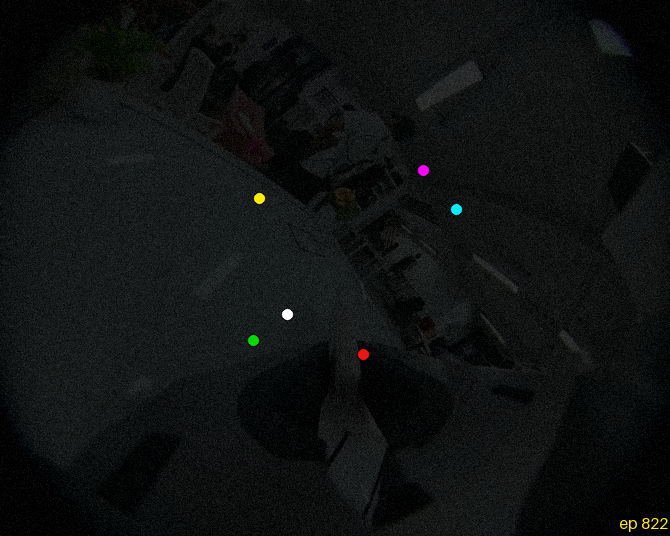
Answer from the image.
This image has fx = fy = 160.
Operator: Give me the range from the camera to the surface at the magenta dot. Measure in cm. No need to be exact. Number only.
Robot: 304
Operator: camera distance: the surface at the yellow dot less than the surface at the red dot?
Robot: No.
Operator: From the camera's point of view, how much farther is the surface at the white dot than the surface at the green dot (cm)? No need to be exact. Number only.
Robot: 5
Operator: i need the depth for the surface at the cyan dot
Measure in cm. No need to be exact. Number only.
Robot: 303
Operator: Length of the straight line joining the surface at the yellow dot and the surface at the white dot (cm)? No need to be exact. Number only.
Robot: 22
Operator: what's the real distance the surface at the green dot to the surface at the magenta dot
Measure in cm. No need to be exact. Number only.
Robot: 418
